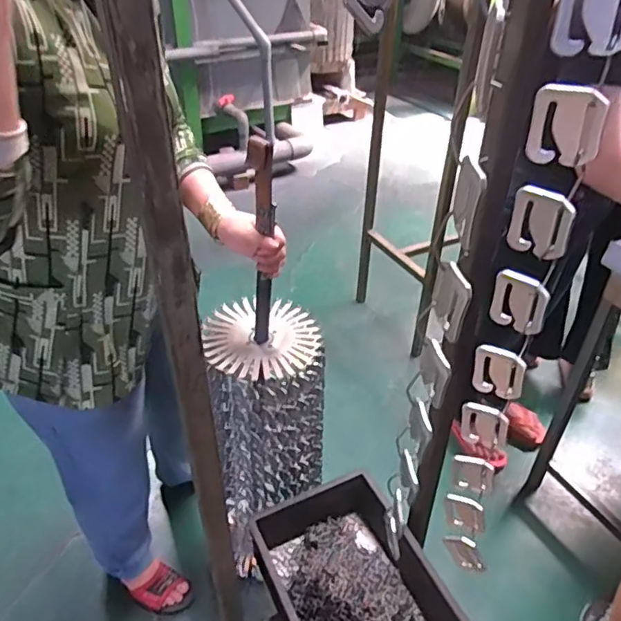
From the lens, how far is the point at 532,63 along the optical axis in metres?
0.99

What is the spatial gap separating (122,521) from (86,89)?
0.82m

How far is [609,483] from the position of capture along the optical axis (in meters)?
1.58

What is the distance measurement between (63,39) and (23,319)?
0.35m

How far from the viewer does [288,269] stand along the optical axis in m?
2.36

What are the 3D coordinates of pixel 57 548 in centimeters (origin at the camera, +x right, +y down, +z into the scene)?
(-61.6, 58.0, 132.6)

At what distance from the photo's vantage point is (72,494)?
0.99 meters

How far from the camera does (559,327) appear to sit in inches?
70.46

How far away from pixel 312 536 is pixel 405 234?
5.949 feet

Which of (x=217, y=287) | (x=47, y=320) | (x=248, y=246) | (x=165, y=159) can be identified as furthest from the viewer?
(x=217, y=287)

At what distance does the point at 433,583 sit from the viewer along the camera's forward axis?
89.1cm

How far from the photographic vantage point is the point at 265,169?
746 millimetres

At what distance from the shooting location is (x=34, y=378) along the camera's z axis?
2.455 ft

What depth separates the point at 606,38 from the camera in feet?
0.82

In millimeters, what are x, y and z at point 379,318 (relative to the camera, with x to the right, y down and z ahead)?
(280, 32, 2198)

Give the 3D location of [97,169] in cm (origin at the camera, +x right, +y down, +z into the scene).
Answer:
(-25.0, -16.6, 64.1)

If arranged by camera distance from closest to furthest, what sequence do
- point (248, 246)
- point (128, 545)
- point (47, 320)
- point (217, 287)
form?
1. point (47, 320)
2. point (248, 246)
3. point (128, 545)
4. point (217, 287)

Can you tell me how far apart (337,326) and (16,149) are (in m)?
1.80

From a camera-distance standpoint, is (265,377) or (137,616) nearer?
(265,377)

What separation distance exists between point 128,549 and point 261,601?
32.7 centimetres

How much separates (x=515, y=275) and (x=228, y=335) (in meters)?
0.67

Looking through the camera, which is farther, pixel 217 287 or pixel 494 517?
pixel 217 287
